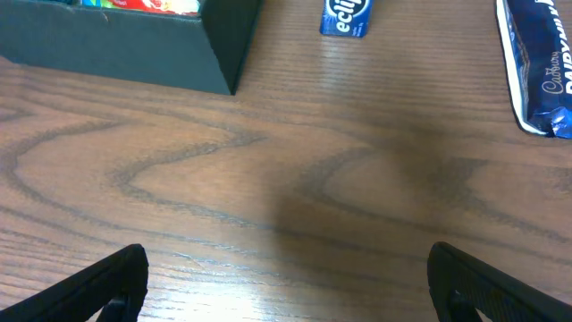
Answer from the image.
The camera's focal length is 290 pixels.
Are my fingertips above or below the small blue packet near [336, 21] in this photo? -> below
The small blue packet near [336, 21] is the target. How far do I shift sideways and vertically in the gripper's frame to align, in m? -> 0.041 m right, 0.076 m up
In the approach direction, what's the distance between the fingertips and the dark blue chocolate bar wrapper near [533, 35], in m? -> 0.161 m
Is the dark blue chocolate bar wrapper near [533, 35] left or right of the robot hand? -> right
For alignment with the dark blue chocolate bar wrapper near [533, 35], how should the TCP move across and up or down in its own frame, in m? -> 0.183 m right, 0.067 m up
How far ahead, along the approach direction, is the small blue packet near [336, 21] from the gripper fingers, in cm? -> 18.3 cm
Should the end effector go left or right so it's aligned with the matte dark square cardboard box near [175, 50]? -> left
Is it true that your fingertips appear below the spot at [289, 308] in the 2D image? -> no
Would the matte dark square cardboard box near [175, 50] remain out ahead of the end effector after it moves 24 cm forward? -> no
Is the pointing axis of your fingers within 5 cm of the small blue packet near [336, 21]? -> no
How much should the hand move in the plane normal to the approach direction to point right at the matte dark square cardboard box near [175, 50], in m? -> 0.071 m left, 0.058 m up
